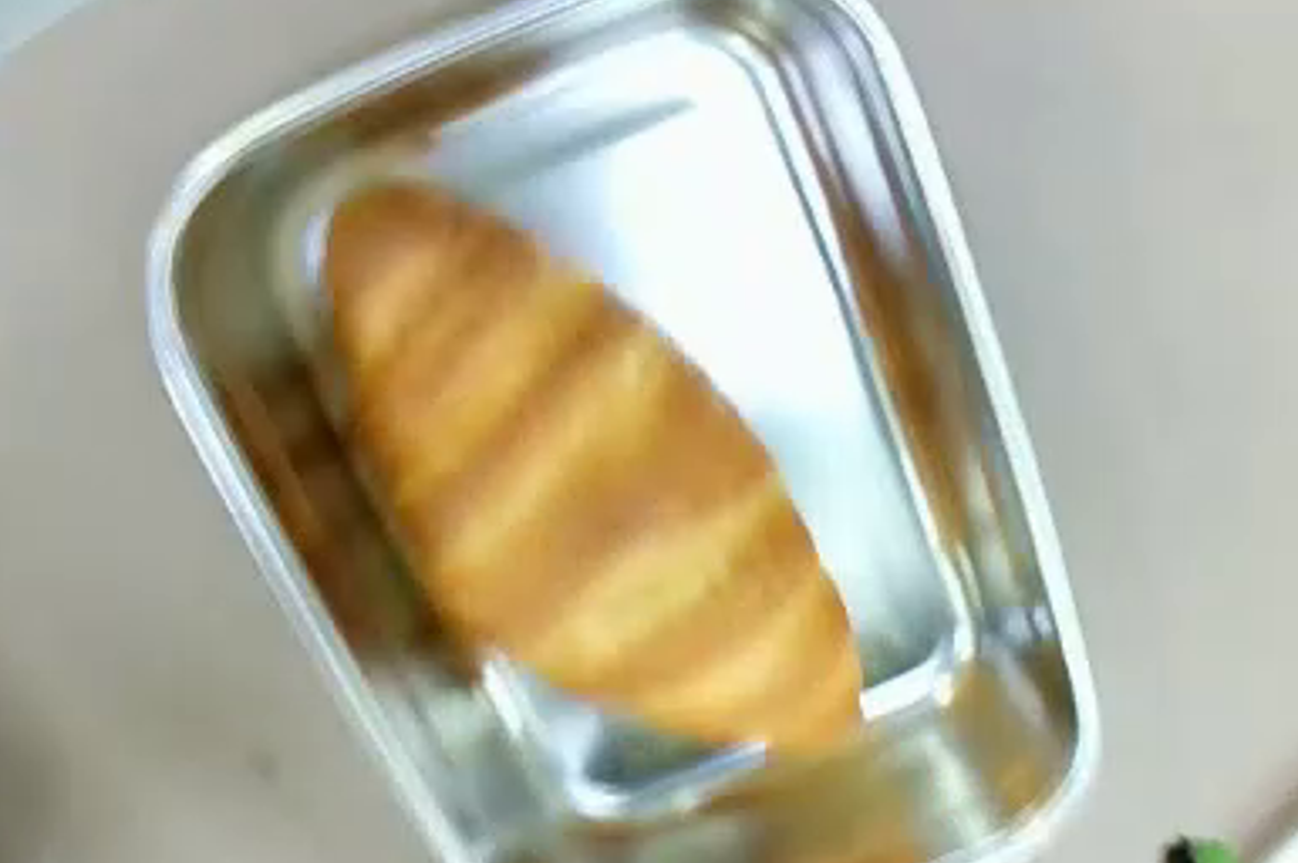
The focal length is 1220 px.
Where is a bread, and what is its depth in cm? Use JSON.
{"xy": [581, 466], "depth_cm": 21.3}
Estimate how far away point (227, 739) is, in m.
0.273
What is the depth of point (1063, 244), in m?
0.251
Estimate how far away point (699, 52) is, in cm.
22.3
